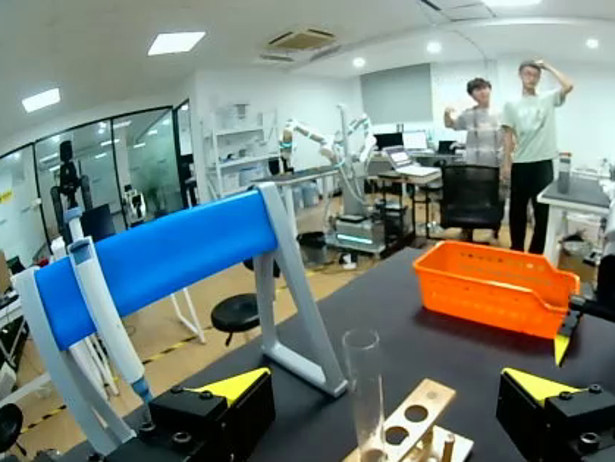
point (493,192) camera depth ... 6.5 feet
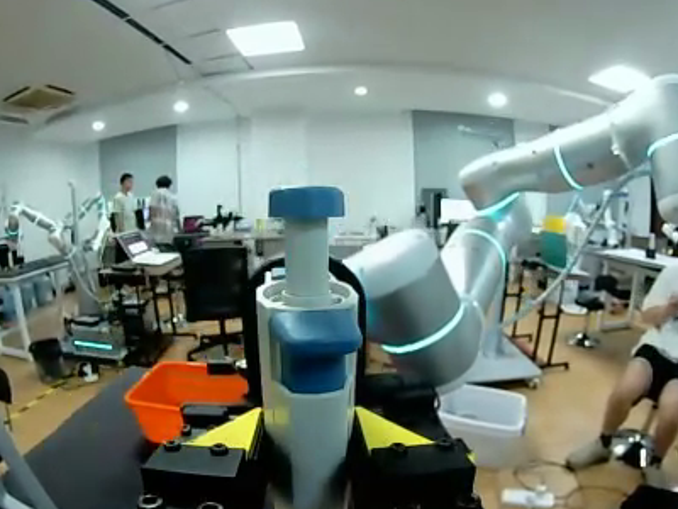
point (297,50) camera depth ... 10.2 feet
